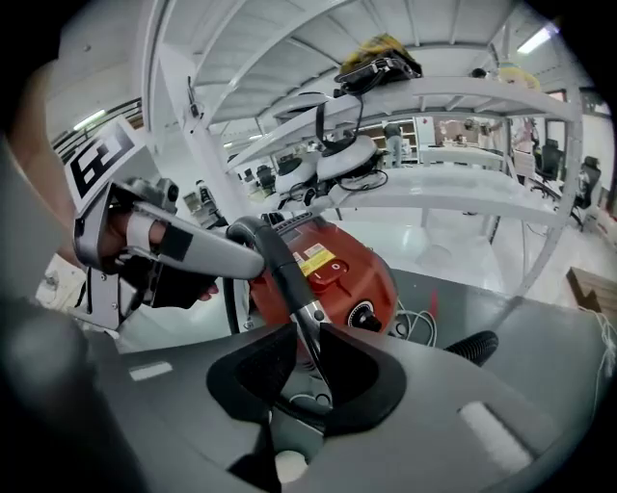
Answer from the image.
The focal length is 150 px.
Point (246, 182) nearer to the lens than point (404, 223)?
no

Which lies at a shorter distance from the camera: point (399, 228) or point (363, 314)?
point (363, 314)

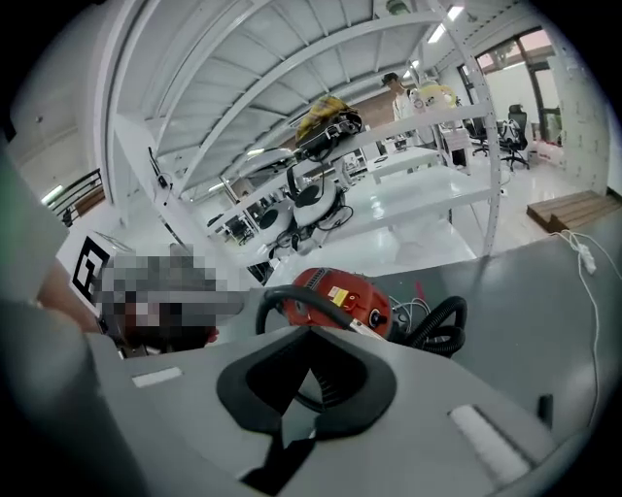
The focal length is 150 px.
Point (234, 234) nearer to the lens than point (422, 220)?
no

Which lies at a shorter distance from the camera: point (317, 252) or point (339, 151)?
point (339, 151)

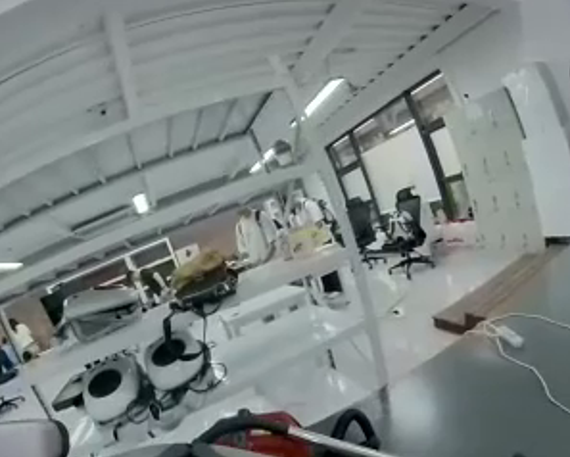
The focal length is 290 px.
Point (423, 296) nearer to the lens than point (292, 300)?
no

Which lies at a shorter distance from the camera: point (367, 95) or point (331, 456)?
point (331, 456)

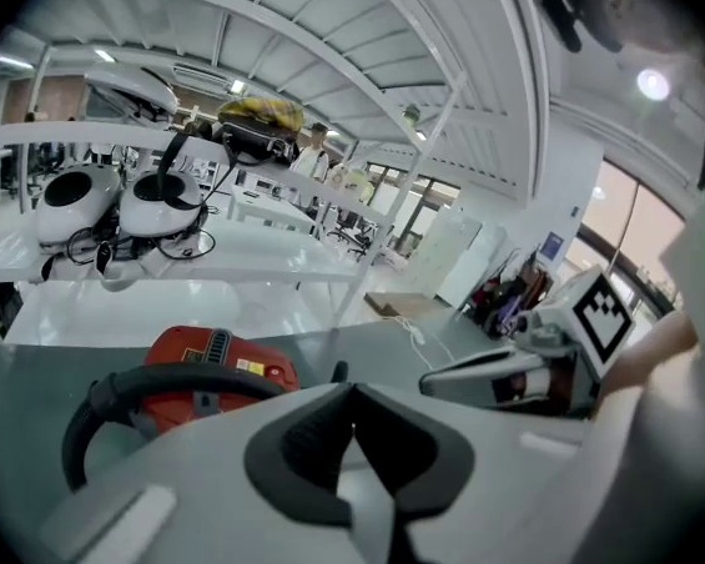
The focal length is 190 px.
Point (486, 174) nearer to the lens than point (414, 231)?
yes

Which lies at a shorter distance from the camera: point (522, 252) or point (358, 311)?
point (358, 311)

